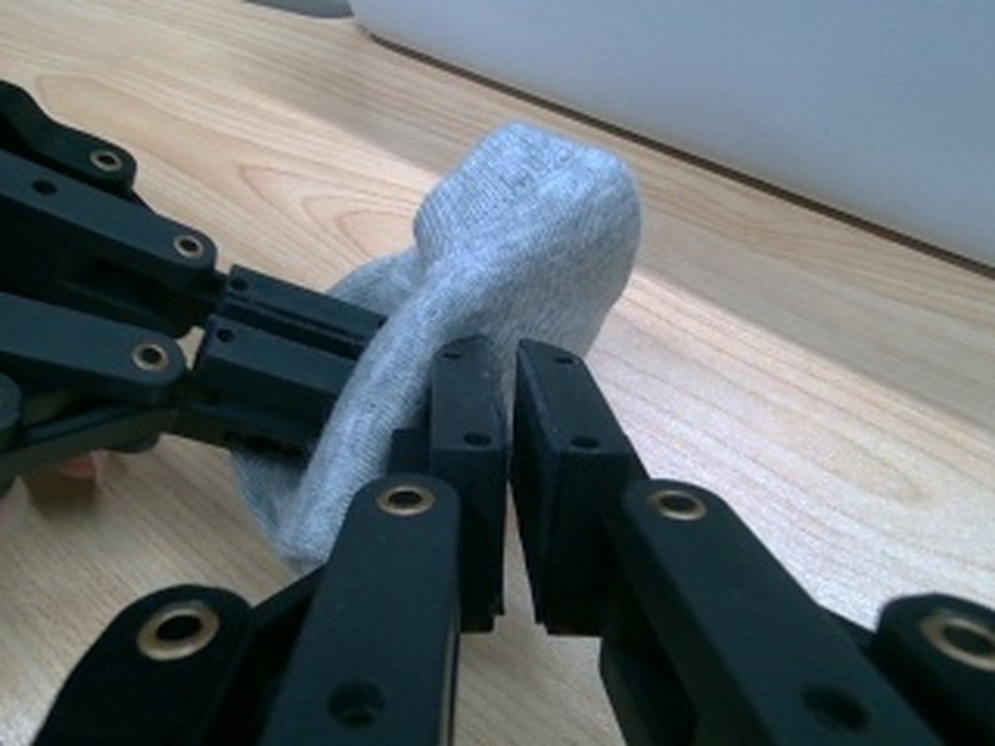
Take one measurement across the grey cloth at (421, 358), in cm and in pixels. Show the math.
Actual size ≈ 7.7 cm
Opposite edges: (260, 520), (618, 162)
Apparent size = sqrt((618 - 260)^2 + (520 - 162)^2) = 506 px
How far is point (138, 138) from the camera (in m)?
0.236
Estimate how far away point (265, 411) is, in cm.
9.9
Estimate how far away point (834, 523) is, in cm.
12.5
